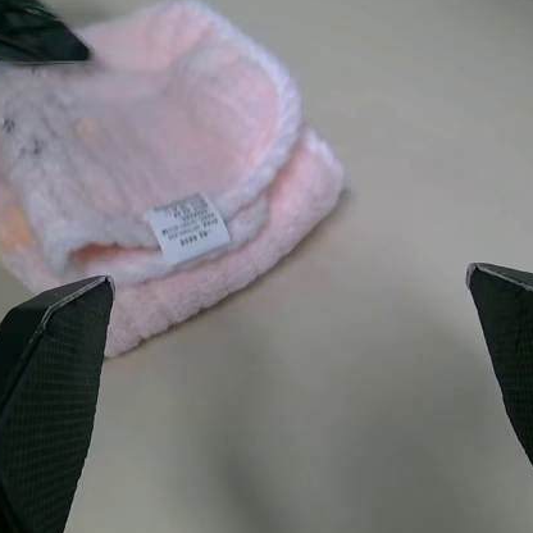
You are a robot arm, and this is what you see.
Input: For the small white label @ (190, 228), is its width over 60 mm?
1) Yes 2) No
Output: 2
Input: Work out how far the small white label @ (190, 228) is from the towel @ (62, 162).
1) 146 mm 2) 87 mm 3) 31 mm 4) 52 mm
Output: 4
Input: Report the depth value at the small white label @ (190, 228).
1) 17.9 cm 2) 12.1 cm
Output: 1
